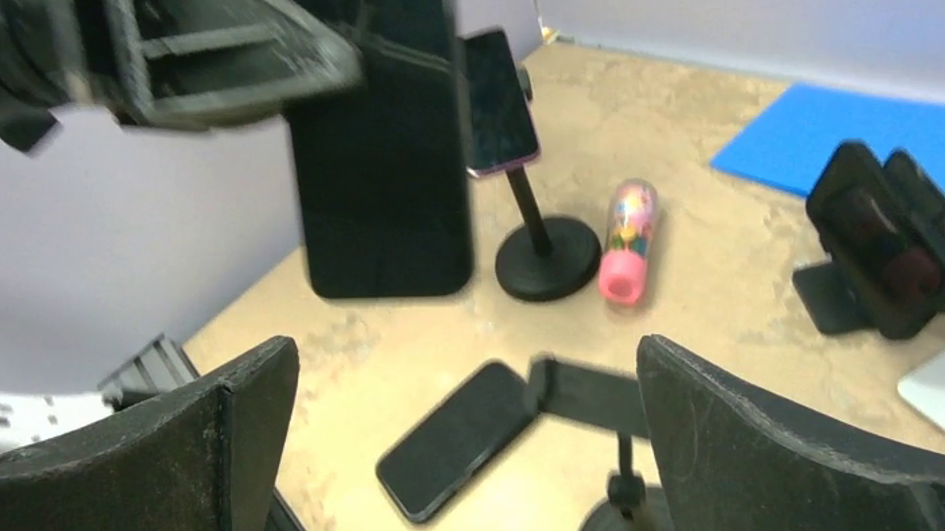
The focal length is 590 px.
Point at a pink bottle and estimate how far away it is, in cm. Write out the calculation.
Position in the image: (635, 209)
Edges: (607, 238), (651, 246)
Apparent span = sqrt((651 - 607)^2 + (246 - 238)^2) = 45 px
Physical span ≈ 4.1 cm
Distance = focal length * physical span / apparent span = 590 * 4.1 / 45 = 53.8 cm
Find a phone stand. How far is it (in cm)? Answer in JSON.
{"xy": [897, 278], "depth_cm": 39.2}
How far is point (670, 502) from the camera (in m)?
0.12
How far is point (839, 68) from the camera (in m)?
0.64
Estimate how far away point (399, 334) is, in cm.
62.2
